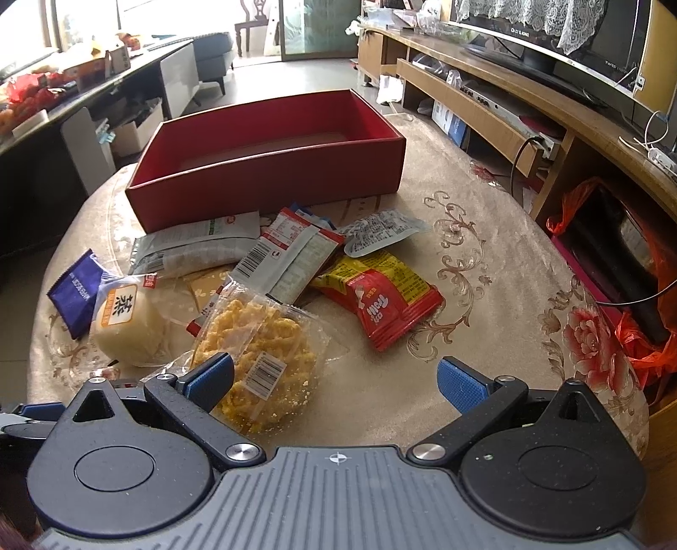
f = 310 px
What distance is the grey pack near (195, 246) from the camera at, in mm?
252mm
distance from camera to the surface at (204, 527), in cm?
3.5cm
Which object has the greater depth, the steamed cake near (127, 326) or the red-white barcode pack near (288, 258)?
the red-white barcode pack
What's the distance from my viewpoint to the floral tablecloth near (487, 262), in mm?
268mm
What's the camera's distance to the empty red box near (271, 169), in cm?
26.7cm
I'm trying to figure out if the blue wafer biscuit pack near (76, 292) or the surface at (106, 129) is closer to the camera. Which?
the blue wafer biscuit pack near (76, 292)
